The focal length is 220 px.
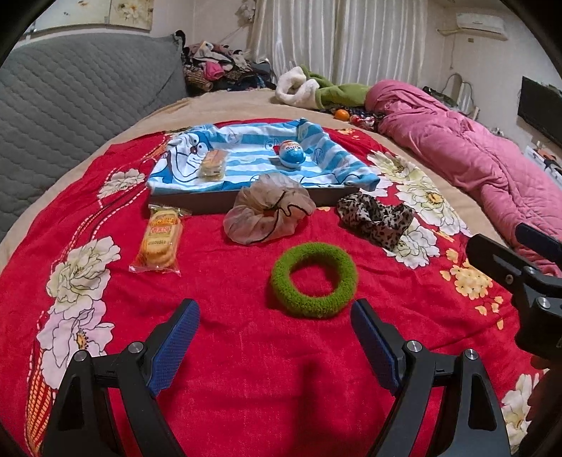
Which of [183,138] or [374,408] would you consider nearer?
[374,408]

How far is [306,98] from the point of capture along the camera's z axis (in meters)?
0.930

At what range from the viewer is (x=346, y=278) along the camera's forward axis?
0.585 feet

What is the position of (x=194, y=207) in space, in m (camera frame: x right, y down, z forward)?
(-0.115, -0.029, 0.277)

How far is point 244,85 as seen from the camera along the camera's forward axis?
1614 mm

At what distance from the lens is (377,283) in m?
0.209

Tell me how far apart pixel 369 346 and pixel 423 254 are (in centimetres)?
21.4

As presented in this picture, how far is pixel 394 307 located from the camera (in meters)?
0.182

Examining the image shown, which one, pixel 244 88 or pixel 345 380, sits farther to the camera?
pixel 244 88

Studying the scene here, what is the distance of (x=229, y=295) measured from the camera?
0.603 feet

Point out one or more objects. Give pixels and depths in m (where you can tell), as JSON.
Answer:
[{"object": "leopard-print scrunchie", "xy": [375, 217], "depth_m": 0.269}, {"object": "green ring scrunchie", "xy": [313, 280]}, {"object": "beige sheer scrunchie", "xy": [268, 210], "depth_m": 0.244}, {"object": "small snack packet", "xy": [213, 163], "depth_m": 0.346}, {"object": "blue striped cartoon cloth", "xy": [252, 161], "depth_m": 0.407}, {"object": "grey quilted headboard", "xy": [68, 101]}]

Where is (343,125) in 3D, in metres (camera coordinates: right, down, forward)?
(0.244, -0.405, 0.774)

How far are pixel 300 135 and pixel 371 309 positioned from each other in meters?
0.434

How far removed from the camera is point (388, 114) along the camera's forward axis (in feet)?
2.295

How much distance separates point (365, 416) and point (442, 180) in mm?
643

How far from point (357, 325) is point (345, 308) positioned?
75 mm

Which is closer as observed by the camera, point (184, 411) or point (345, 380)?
point (184, 411)

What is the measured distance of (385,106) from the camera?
703 mm
